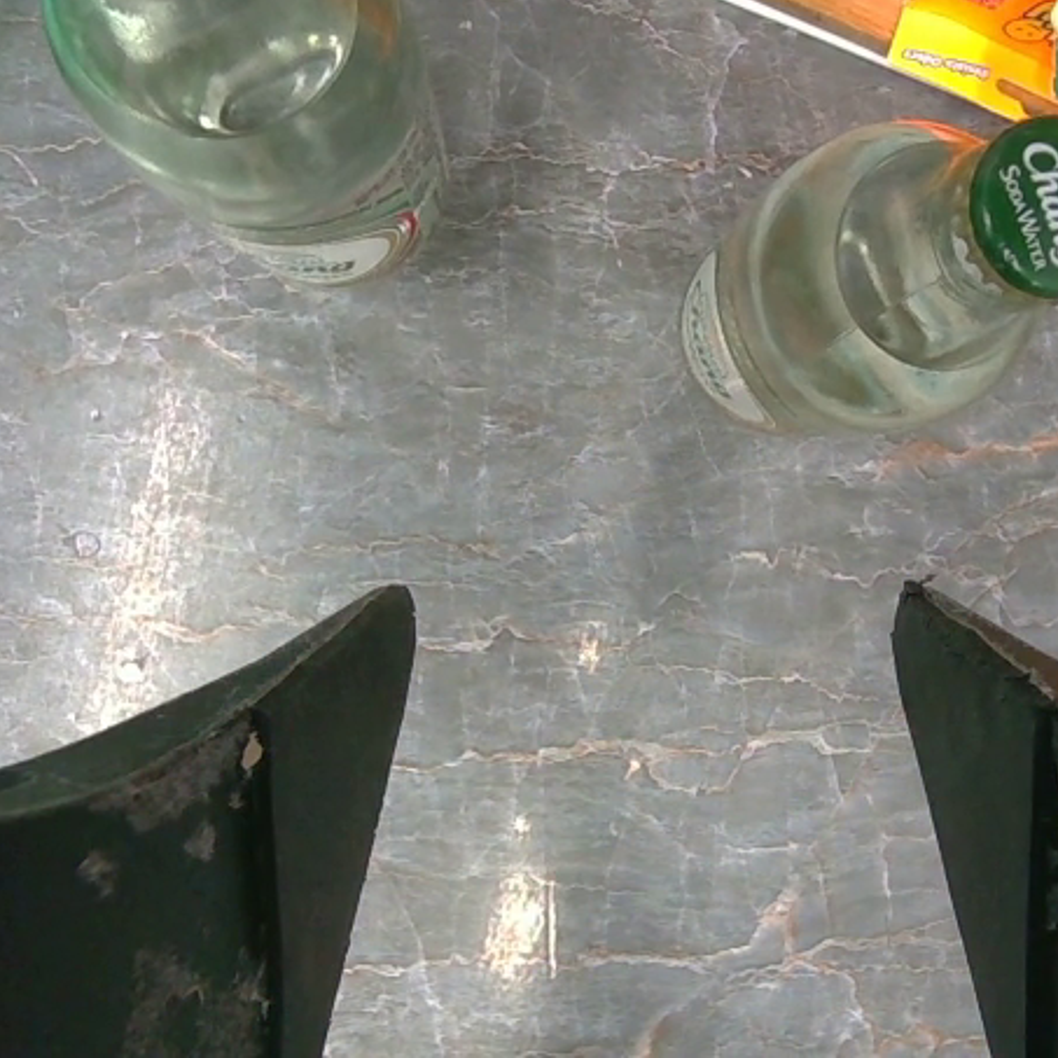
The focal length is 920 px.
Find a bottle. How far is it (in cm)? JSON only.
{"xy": [867, 300], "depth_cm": 16.5}
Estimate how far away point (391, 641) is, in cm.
14.0
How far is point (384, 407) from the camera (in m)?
0.28
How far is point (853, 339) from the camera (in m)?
0.17
